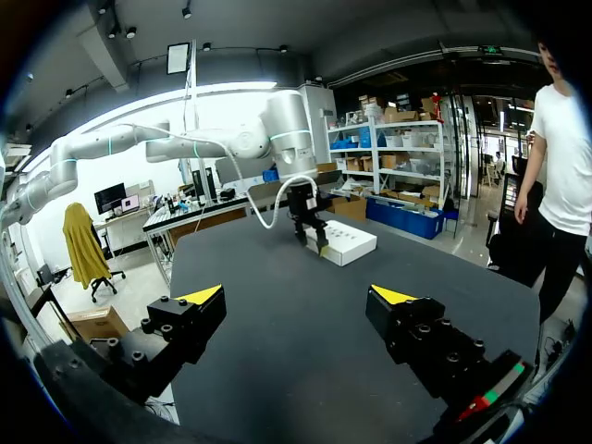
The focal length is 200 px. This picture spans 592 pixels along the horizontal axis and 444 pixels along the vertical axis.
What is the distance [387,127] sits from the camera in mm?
2513

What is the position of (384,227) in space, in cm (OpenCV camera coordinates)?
(117.1, 6.2, 247.4)

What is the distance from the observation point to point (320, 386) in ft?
0.63

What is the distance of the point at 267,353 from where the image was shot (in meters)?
0.26

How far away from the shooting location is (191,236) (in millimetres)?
816

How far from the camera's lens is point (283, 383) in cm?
20.2

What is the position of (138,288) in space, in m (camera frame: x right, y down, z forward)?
(-1.902, 0.781, 1.636)

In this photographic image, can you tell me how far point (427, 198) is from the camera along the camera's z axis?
2.29 m

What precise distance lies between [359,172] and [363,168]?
108 millimetres

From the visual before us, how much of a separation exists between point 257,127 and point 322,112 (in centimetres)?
388.1

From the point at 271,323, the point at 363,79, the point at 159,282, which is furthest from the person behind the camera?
the point at 363,79

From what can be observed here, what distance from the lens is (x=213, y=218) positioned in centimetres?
160.6

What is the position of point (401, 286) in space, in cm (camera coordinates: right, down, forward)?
(22.3, 13.7, 36.1)

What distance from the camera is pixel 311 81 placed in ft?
11.12

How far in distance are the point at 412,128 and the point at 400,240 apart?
8.961ft

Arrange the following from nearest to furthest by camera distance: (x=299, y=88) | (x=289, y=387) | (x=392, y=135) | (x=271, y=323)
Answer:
(x=289, y=387), (x=271, y=323), (x=392, y=135), (x=299, y=88)

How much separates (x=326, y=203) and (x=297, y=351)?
36.1 centimetres

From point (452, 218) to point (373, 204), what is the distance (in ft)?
3.87

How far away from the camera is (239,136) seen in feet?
1.41

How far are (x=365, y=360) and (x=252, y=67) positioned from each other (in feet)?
13.84

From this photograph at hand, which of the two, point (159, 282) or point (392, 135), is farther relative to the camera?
point (392, 135)

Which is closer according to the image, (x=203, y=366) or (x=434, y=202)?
(x=203, y=366)

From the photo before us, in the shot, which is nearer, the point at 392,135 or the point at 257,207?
the point at 257,207
